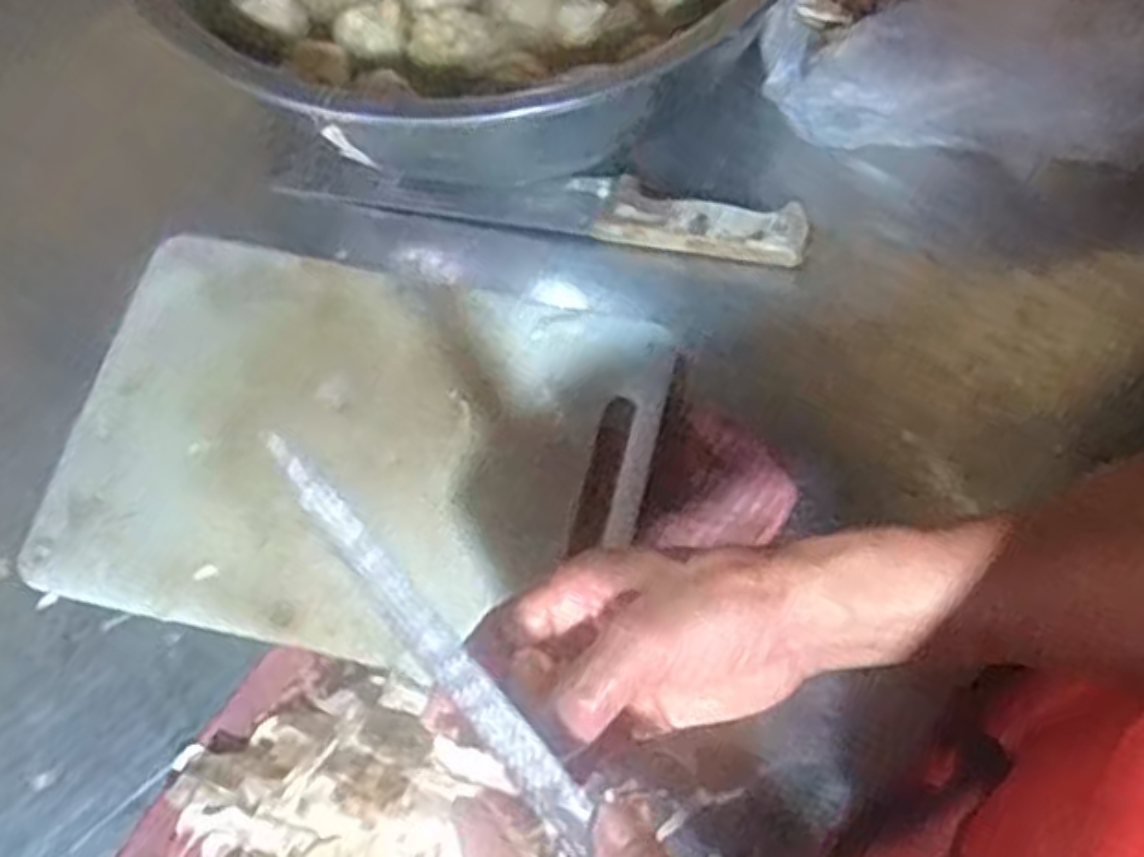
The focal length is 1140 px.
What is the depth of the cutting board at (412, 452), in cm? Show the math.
Opposite edges: (19, 572), (673, 345)
Real size ≈ 41.0 cm
Size in pixels = √((673 - 19)² + (572 - 345)²) = 692 px
Distance = focal length × real size / size in pixels = 1140 × 41.0 / 692 = 67.5 cm
